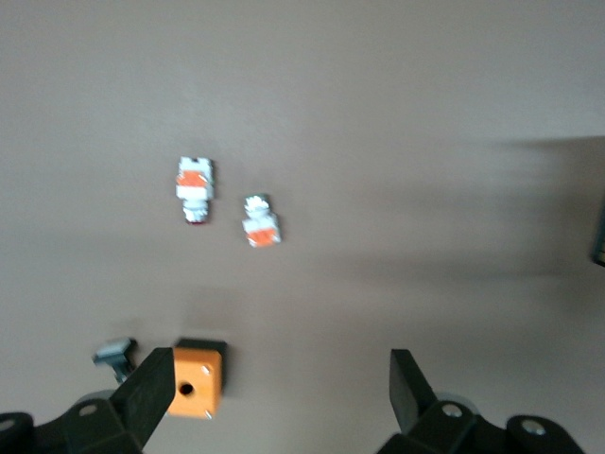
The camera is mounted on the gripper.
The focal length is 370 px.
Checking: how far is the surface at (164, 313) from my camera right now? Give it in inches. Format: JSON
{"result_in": 20.4}
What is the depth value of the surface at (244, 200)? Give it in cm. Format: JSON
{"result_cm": 47.9}
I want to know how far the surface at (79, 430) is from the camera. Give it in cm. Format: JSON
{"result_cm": 9.5}
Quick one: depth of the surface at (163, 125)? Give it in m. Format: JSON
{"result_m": 0.467}
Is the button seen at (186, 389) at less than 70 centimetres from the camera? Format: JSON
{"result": true}
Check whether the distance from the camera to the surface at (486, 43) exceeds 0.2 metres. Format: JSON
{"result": true}
